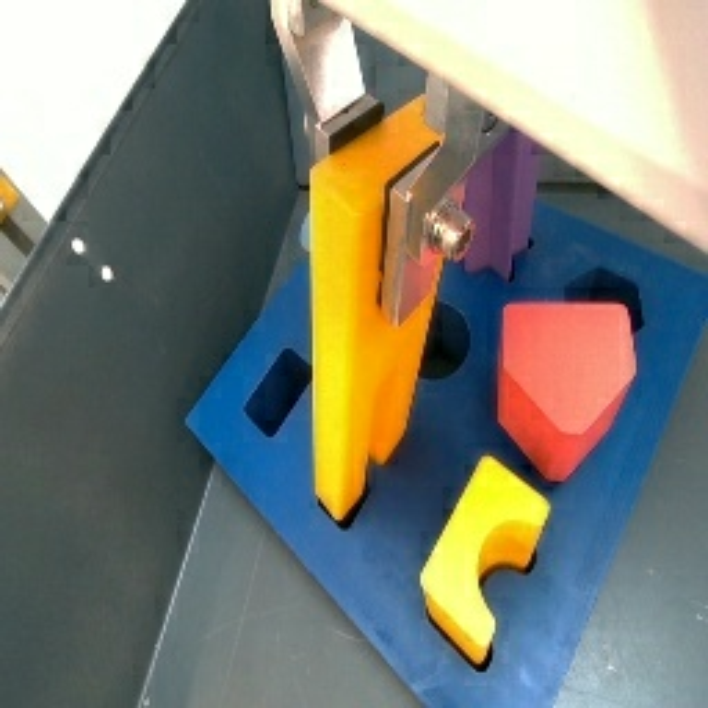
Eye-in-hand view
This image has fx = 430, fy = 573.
Input: camera to pixel [399, 418] distance pls
Output: 0.227 m.
Input: Estimate how far from the lens the short yellow notched block is.
Output: Roughly 0.182 m from the viewpoint.
Input: Give a pixel on the red-orange peg, and its distance along the optical axis in m.
Output: [562, 383], 0.185 m
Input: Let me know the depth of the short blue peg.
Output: I can't answer that: there isn't a short blue peg in the photo.
